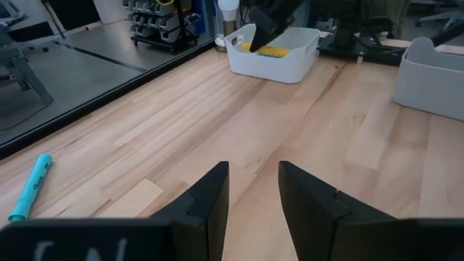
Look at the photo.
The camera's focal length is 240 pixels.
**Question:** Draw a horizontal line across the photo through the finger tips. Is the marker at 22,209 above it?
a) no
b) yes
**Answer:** a)

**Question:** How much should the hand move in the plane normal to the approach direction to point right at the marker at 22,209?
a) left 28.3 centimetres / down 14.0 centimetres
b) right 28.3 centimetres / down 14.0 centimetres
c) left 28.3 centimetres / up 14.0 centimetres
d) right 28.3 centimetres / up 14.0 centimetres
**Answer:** a)

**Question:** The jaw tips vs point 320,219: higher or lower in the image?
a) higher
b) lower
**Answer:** a)

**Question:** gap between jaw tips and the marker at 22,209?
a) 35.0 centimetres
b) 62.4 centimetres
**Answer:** a)

